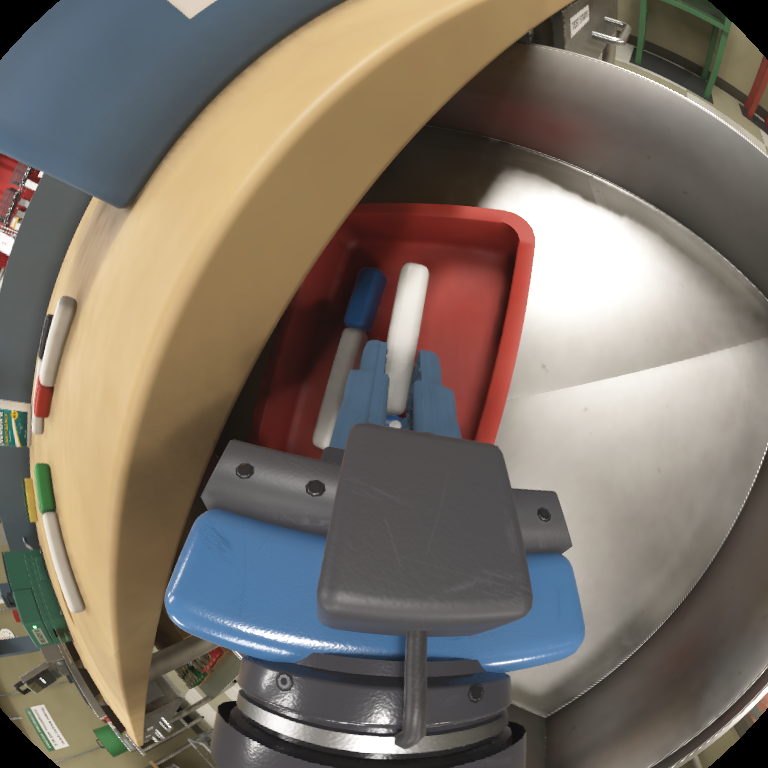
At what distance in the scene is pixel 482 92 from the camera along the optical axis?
150 millimetres

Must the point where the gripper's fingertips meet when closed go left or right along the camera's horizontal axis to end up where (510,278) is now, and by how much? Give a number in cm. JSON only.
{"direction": "right", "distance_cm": 7.5}

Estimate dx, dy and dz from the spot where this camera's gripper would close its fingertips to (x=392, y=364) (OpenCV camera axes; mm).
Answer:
(-3, -2, -5)

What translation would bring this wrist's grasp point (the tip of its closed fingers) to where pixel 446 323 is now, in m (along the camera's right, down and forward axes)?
(0.033, -0.031, 0.033)

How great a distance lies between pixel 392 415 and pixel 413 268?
80 mm

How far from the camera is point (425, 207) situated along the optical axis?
168mm

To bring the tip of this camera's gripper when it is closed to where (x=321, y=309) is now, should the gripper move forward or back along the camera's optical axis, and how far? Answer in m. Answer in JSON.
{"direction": "forward", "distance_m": 0.063}

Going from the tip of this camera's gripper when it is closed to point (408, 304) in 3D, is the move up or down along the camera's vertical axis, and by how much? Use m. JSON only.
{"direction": "up", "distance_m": 0.033}

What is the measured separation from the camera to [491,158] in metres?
0.20

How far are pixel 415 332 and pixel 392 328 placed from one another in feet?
0.04

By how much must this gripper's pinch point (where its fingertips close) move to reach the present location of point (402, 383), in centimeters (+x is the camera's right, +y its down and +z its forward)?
(0.2, 0.8, -0.5)

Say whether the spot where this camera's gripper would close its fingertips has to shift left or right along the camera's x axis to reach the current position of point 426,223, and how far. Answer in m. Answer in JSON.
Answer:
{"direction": "right", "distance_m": 0.020}

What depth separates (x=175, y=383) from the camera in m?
0.07

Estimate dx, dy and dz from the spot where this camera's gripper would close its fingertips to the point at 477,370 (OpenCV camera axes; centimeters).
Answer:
(5.0, 0.0, 2.2)

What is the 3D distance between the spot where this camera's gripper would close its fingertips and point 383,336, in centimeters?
5.5

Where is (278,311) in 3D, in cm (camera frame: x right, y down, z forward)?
(-3.3, -2.3, 8.8)

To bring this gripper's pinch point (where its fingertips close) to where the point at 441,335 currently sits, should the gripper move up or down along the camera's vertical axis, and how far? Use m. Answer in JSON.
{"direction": "up", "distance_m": 0.023}

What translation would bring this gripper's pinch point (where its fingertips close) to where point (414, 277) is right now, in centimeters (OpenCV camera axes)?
(0.9, -4.9, -0.2)

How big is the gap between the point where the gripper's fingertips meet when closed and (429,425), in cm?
5.7

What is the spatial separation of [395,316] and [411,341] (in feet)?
0.05
